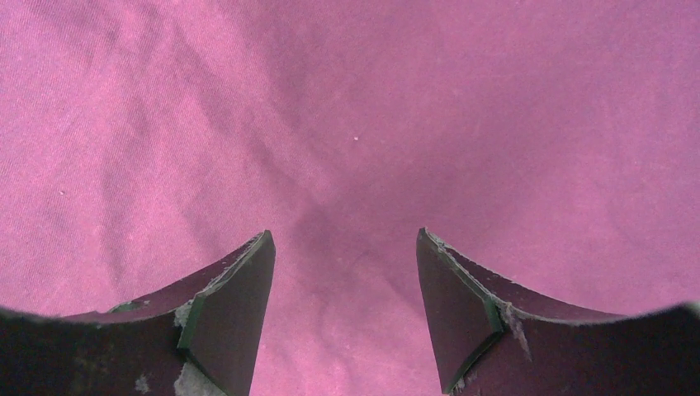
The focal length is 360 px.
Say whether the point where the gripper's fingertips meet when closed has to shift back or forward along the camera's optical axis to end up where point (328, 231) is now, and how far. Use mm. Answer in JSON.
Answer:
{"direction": "forward", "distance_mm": 36}

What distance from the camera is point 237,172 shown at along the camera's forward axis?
6.76 inches

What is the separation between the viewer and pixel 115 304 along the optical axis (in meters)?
0.174

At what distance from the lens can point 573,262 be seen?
21.8 centimetres

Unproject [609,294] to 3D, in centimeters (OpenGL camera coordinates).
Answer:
(16.9, -6.2, -22.9)

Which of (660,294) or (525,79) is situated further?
(660,294)

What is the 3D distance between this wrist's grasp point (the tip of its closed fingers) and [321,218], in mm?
37

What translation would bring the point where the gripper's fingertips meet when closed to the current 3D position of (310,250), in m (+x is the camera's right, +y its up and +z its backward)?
(-0.018, -0.010, -0.037)

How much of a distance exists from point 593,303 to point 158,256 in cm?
25.9

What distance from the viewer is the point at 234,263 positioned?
10.7 cm

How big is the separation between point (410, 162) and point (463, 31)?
0.230 ft

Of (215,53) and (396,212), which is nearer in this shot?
(215,53)

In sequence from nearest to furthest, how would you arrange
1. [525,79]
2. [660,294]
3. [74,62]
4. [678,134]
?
[74,62] < [525,79] < [678,134] < [660,294]

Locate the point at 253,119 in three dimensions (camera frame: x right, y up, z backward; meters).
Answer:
(-0.045, 0.038, -0.168)

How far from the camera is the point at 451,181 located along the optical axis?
19.3cm

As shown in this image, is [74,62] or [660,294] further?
[660,294]

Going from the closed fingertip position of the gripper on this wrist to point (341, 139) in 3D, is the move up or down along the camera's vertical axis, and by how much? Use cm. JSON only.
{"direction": "up", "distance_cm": 4.6}

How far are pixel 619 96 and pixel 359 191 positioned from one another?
0.520 feet

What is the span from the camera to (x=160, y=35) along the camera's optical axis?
15.4 centimetres

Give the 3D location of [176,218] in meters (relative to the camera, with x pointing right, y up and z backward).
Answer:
(-0.083, -0.009, -0.171)

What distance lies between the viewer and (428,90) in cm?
18.0

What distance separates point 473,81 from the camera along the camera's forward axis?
183mm

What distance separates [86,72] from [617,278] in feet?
1.029

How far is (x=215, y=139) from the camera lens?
0.167m

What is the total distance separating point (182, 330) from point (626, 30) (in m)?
0.251

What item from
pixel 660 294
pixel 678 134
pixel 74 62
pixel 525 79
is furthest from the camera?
pixel 660 294

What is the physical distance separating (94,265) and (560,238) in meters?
0.252
